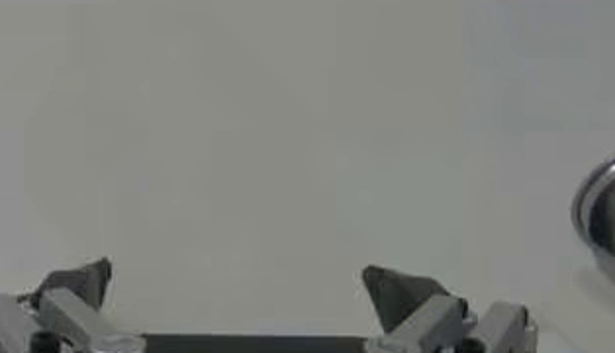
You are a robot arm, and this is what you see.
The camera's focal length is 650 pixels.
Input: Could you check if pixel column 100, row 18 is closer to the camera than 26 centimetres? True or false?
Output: false
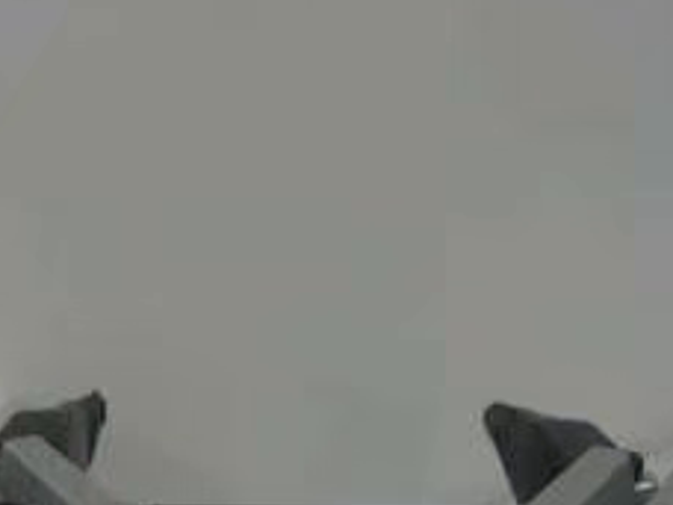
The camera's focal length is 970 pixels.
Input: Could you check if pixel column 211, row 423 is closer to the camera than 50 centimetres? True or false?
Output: false
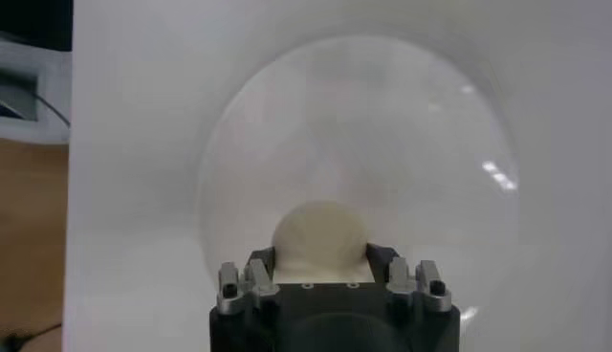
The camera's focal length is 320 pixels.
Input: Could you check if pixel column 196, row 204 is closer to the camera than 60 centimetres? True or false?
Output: true
